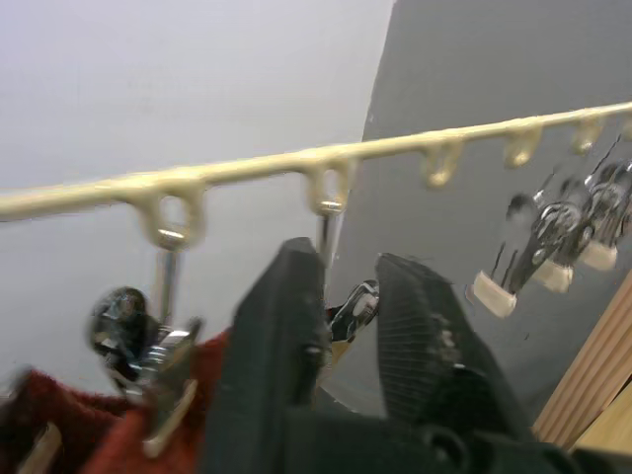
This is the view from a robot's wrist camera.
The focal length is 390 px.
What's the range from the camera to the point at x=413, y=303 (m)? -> 0.080 meters.
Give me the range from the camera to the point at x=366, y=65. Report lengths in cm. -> 90.1 centimeters.
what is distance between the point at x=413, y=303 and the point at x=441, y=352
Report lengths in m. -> 0.014 meters.
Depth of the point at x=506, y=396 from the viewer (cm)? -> 6.4 centimeters.
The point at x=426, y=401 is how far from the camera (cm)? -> 6.8 centimeters.
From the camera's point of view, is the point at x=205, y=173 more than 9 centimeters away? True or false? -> True.
